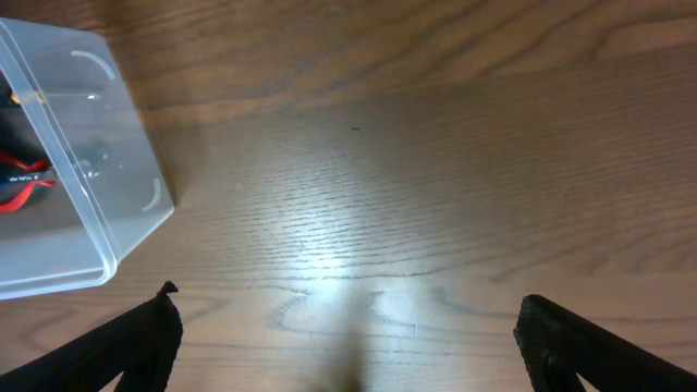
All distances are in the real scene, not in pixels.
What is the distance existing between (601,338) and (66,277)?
33.8 centimetres

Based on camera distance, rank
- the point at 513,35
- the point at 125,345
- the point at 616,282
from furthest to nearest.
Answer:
the point at 616,282, the point at 513,35, the point at 125,345

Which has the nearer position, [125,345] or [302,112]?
[125,345]

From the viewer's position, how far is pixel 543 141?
26.5 cm

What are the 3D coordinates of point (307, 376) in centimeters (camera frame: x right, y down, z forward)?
(-4.2, 20.3, 39.3)

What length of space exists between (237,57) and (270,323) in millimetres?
263

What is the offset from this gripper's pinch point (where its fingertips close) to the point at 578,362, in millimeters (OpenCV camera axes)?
(47, -1, -25)

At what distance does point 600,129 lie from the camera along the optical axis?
0.26 m

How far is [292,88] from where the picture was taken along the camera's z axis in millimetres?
278

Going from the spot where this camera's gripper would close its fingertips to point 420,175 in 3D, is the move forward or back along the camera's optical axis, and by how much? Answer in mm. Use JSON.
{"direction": "forward", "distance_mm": 195}

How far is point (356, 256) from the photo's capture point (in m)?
0.33

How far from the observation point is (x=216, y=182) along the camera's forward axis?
31.9cm

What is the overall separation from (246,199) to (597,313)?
1.084 feet

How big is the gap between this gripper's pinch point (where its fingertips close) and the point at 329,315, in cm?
27.6

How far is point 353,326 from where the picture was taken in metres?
0.36

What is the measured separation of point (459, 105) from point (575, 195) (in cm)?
11.9

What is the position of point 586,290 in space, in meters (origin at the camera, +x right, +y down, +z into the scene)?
(0.211, 0.084, 0.306)

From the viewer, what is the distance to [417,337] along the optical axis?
1.151 ft

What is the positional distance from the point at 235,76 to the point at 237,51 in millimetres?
19

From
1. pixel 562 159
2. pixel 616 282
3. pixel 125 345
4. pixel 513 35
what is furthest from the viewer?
pixel 616 282

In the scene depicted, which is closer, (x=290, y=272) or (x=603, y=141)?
(x=603, y=141)

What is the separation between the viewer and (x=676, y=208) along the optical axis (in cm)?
27.0

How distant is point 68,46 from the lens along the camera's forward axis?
0.25m

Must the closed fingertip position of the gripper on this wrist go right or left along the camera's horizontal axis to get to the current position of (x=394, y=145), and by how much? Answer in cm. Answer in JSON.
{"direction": "right", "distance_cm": 4.0}

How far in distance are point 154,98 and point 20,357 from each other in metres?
0.42

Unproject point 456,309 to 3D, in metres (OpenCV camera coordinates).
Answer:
(0.105, 0.109, 0.332)

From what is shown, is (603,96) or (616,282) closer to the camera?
(603,96)
